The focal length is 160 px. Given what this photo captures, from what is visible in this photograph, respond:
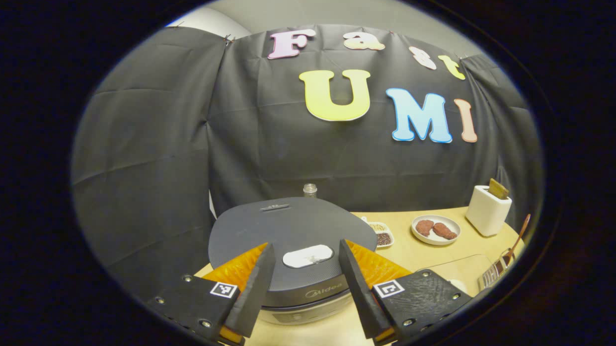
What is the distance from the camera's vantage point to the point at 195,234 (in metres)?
0.605

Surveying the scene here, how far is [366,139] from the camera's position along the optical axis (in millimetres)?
669

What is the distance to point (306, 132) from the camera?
691 mm

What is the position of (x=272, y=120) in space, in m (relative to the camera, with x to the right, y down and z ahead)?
(-0.167, -0.282, 0.696)

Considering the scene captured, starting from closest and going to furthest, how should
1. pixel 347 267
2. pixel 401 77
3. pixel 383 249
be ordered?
1. pixel 347 267
2. pixel 383 249
3. pixel 401 77

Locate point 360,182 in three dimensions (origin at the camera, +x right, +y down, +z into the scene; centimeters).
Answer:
(24.6, 4.9, 70.6)

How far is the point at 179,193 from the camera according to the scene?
55.9 centimetres

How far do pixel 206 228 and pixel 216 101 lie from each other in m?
0.806

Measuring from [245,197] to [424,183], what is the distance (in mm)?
949

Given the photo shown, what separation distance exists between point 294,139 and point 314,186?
0.334 metres

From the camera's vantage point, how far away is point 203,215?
2.216 ft

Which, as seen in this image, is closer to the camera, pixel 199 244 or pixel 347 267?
pixel 347 267

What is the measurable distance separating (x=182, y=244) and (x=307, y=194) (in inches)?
27.38

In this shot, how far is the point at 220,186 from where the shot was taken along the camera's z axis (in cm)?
78.9

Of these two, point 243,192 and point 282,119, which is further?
point 243,192

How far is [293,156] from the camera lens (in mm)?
718

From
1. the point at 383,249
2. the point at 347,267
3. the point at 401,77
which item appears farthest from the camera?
the point at 401,77

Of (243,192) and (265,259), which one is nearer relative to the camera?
(265,259)

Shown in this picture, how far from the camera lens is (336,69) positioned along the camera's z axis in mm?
626

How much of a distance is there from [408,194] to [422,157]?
8.71 inches

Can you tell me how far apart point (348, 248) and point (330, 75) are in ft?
2.622

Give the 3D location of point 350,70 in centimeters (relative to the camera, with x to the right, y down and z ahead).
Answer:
(21.4, -57.9, 61.0)

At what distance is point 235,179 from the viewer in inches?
30.50
